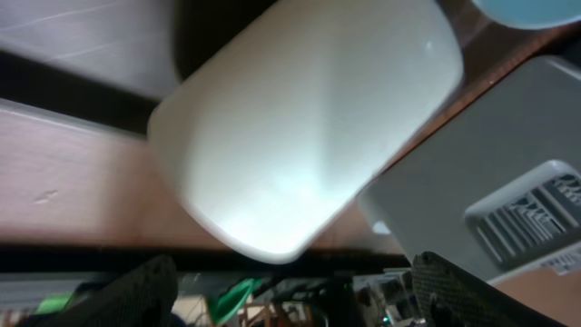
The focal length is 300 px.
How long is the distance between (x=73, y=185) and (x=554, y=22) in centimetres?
21.0

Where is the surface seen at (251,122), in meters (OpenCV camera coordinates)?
(-0.011, -0.011, 0.080)

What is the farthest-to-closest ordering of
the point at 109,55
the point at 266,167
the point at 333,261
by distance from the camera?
1. the point at 333,261
2. the point at 109,55
3. the point at 266,167

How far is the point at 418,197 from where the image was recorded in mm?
220

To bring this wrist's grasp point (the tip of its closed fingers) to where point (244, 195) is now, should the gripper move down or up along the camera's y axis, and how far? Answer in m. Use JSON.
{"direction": "up", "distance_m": 0.025}

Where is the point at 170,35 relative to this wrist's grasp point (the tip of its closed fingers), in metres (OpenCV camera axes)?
(-0.044, -0.081, 0.012)

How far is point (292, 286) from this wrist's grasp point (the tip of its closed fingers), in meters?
0.264

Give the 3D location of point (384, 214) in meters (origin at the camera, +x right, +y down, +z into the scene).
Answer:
(0.074, 0.041, 0.240)

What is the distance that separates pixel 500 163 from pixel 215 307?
11.89 inches

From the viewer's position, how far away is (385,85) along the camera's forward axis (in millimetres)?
84

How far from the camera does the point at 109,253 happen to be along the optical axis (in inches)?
8.41

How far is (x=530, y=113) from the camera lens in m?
0.177

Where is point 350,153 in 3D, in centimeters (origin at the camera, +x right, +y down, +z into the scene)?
(1.7, -0.3, 8.6)

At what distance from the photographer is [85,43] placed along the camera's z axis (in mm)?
100

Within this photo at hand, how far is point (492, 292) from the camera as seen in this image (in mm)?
66

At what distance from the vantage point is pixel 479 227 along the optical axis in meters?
0.191

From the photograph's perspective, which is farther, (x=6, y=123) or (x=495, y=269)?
(x=495, y=269)

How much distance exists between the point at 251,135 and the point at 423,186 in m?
0.177

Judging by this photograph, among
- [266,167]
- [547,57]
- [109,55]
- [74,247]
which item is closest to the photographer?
[266,167]

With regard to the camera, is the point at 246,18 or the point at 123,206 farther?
the point at 123,206

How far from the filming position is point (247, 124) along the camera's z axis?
8.0cm

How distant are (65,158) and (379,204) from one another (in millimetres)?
211

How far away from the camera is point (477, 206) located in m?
0.191

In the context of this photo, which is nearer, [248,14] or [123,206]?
[248,14]

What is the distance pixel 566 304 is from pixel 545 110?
2.207ft

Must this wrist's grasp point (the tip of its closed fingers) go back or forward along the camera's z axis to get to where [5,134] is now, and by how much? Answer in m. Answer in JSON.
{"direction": "forward", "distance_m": 0.025}

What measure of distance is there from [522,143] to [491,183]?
0.095 ft
